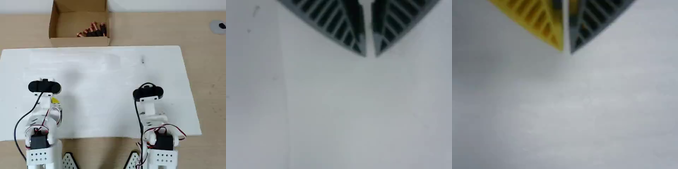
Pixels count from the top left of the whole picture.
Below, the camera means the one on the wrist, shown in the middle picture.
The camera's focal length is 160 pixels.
* **pixel (243, 102) distance to camera:** 147 mm.
* **depth to pixel (379, 74):** 150 mm.
* **distance from pixel (338, 47) to pixel (238, 65):** 95 mm.
